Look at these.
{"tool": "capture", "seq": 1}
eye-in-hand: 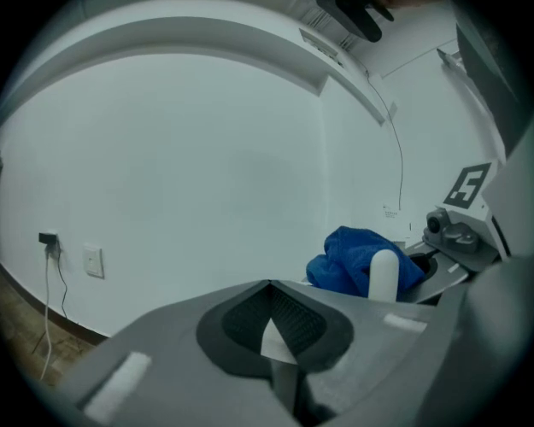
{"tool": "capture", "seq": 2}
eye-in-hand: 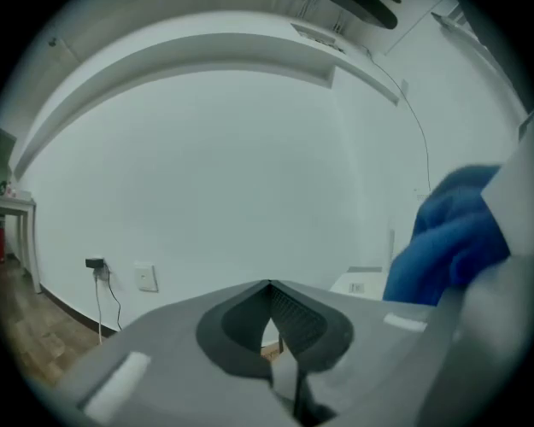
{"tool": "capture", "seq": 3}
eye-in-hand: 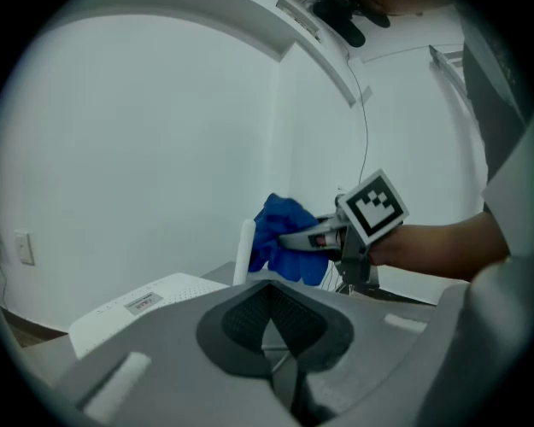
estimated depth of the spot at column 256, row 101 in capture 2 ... 45.0 cm
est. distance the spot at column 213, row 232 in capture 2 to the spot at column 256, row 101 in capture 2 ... 55.8 cm
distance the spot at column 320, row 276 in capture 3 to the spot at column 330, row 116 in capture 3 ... 76.0 cm
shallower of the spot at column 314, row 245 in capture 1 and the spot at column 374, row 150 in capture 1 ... the spot at column 314, row 245 in capture 1
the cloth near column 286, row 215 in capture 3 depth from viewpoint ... 19.3 cm
